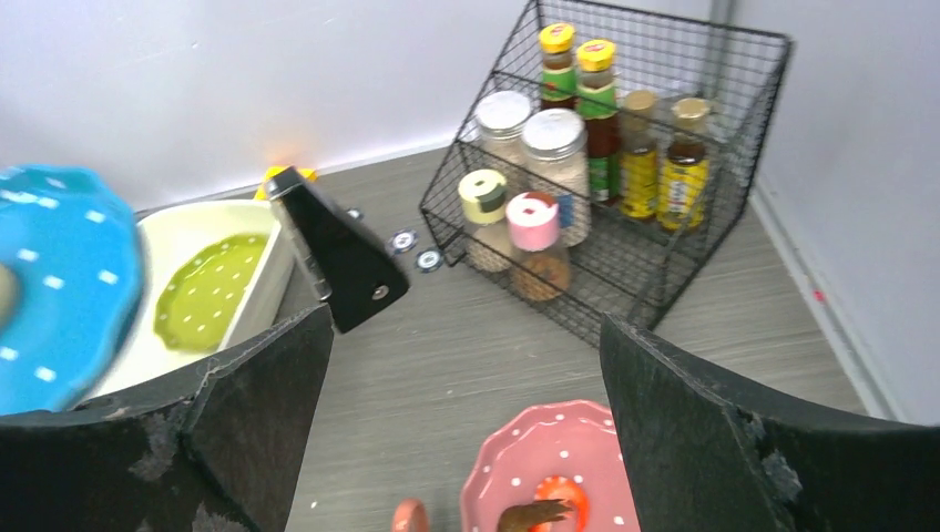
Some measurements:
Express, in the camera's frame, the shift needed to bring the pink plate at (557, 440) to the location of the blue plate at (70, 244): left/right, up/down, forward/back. 13.4 inches left / 7.0 inches up / 5.5 inches back
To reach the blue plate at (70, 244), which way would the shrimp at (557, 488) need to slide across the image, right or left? left
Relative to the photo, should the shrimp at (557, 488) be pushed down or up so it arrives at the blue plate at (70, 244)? up
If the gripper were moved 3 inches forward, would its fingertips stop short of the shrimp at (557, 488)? no
